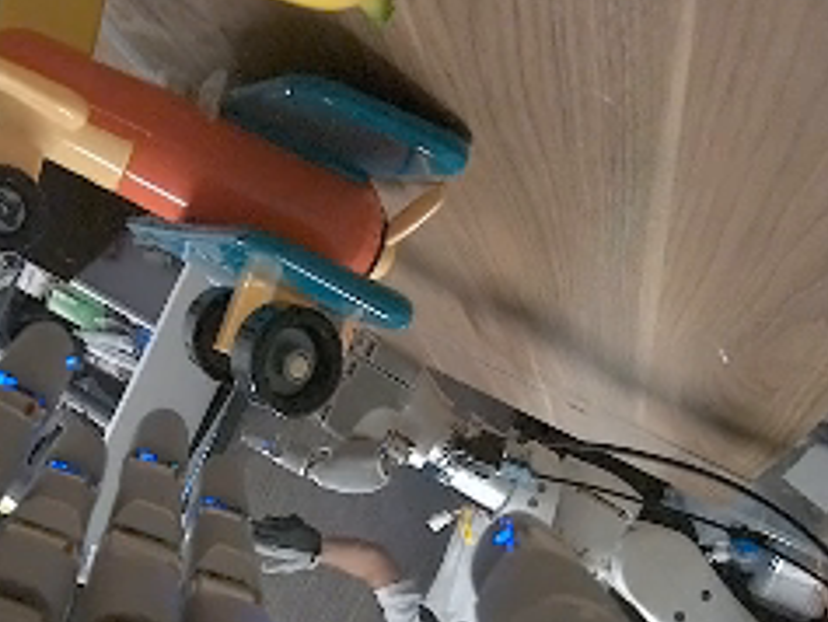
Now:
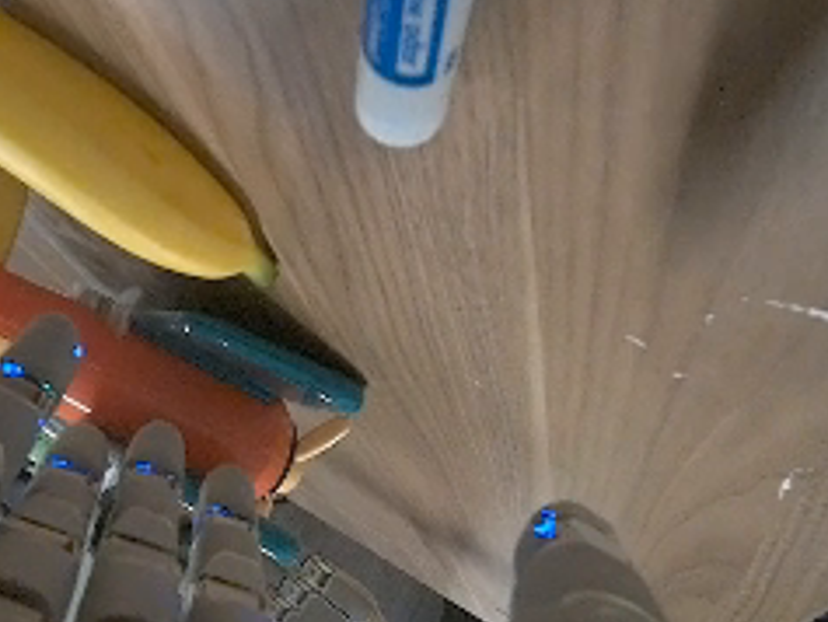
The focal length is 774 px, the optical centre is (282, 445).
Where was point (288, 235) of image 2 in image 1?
out of view
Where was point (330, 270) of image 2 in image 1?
out of view
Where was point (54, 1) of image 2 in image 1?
out of view
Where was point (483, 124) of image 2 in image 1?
out of view
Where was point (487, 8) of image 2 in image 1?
out of view
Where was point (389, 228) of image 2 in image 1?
out of view
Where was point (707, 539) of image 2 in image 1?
out of view
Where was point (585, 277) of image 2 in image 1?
out of view
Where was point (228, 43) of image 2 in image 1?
out of view
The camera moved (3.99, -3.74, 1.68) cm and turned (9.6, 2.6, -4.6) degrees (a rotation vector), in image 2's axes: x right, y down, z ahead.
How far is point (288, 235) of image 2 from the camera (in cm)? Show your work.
Same point in image 1: out of view, so can't triangulate
Estimated depth ≈ 27.4 cm
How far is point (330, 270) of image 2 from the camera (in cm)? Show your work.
Same point in image 1: out of view, so can't triangulate
Estimated depth ≈ 28.0 cm
